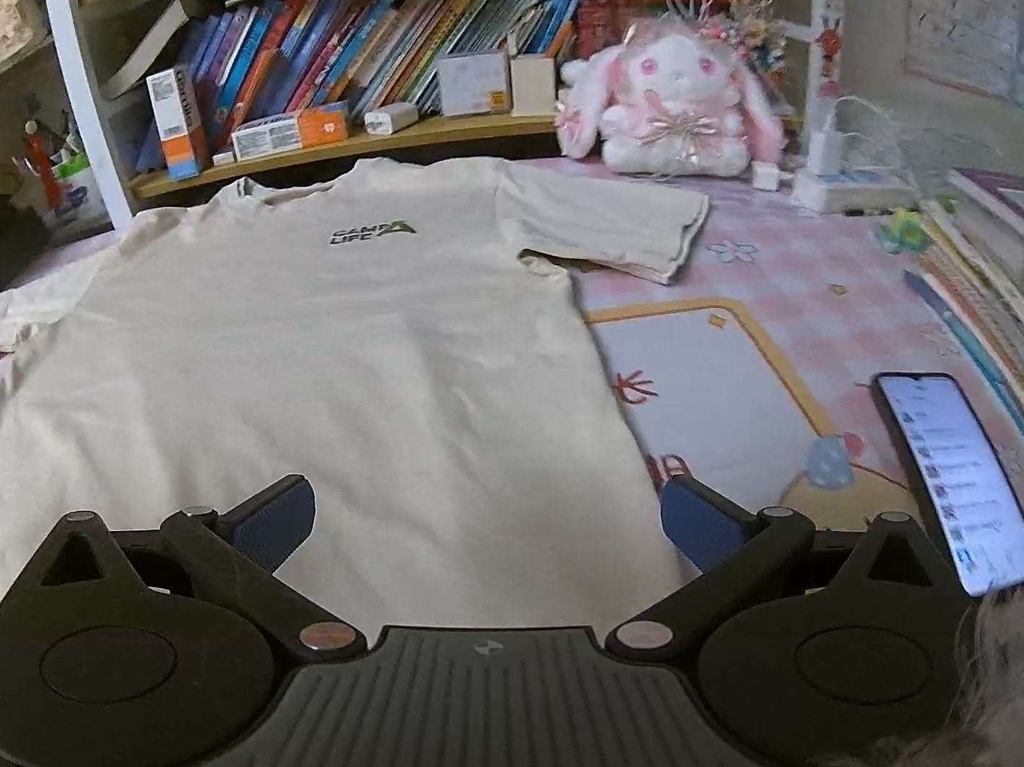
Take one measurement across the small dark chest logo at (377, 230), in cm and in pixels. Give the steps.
Real size ≈ 7.3 cm
Endpoints: (331, 237), (411, 226)
Size in pixels = √((411 − 331)² + (237 − 226)²) = 81 px
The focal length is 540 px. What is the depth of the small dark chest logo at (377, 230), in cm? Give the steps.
Distance from the camera = focal length × real size / size in pixels = 540 × 7.3 / 81 = 48.7 cm
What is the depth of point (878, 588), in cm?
5.4
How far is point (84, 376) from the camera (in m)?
0.338
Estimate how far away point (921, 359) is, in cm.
28.1
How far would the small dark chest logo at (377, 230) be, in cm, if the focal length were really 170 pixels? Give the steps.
Distance from the camera = focal length × real size / size in pixels = 170 × 7.3 / 81 = 15.3 cm
